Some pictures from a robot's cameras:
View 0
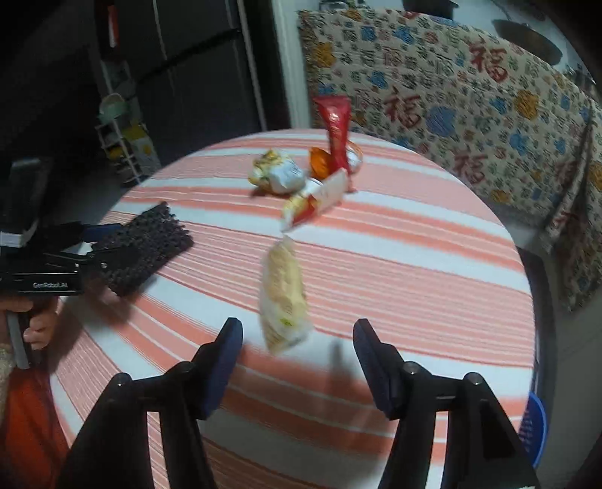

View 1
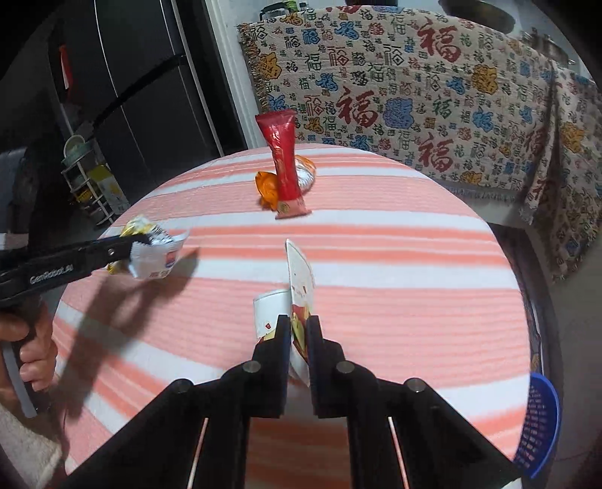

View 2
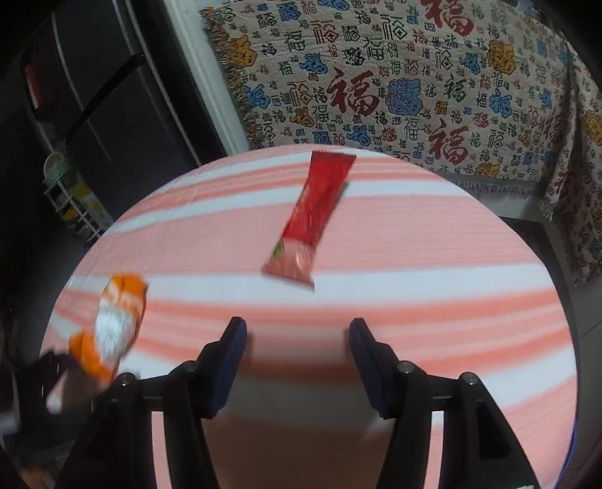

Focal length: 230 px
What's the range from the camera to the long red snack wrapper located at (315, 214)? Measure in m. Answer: 0.169 m
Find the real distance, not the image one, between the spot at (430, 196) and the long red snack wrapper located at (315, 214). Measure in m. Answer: 0.119 m
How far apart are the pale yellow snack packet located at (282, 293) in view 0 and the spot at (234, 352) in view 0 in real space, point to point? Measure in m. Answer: 0.056 m
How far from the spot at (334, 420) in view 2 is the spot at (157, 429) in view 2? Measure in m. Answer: 0.123 m
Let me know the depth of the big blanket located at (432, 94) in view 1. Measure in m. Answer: 0.421 m
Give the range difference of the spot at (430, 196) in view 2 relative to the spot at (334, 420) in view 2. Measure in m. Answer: 0.088 m
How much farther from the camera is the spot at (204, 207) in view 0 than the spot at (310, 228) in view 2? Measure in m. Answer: 0.129 m
